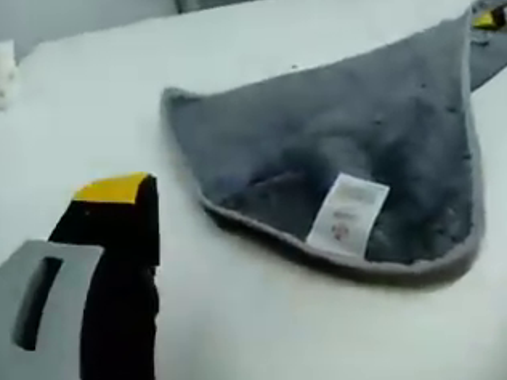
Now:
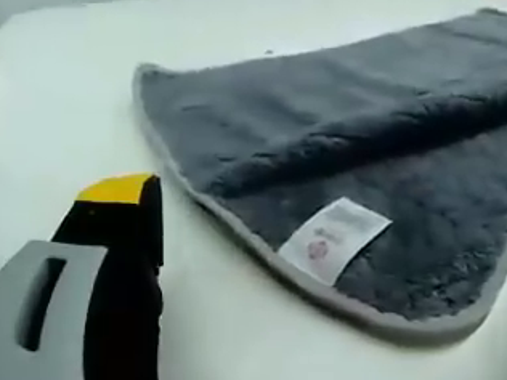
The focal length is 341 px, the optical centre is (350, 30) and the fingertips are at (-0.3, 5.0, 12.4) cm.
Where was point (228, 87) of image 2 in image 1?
[254, 103]
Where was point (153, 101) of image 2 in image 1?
[180, 125]
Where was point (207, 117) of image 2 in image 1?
[234, 137]
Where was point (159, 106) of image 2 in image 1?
[187, 129]
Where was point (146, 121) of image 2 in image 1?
[174, 143]
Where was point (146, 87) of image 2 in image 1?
[173, 111]
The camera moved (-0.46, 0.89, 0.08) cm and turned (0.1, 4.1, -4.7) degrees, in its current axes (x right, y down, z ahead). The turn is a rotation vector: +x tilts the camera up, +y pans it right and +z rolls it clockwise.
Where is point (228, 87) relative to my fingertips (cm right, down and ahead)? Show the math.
In image 1: (254, 103)
Lens distortion: small
Without the rotation = (254, 103) rotated by (-0.1, -4.1, 4.7) degrees = (221, 96)
Disparity in y = 96 − 87 = 9 px, too small to triangulate
Depth ≈ 27.4 cm
Right of the camera ≈ -10.3 cm
Down from the camera ≈ 4.8 cm
Offset = (right, down, depth) − fingertips = (-10.3, 4.8, 27.4) − (-0.3, 5.0, 12.4) = (-10.0, -0.2, 15.0) cm
Would the fingertips close on that exact spot? no
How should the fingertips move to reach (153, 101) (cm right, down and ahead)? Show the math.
In image 1: (180, 125)
Lens distortion: noticeable, but triangulation still works here
Without the rotation = (180, 125) rotated by (-0.1, -4.1, 4.7) degrees = (141, 114)
Disparity in y = 114 − 101 = 13 px
Pixels from centre = 114 − 30 = 84 px
Depth = (focal length × move down − pixels from centre × move ahead) / disparity = (341 × 0.89 − 84 × 0.08) / 13 = (303.49 − 6.72) / 13 = 296.77 / 13 = 22.8 cm
Right of the camera ≈ -15.3 cm
Down from the camera ≈ 5.5 cm
Offset = (right, down, depth) − fingertips = (-15.3, 5.5, 22.8) − (-0.3, 5.0, 12.4) = (-15.0, 0.5, 10.4) cm
Would the fingertips close on that exact spot? no
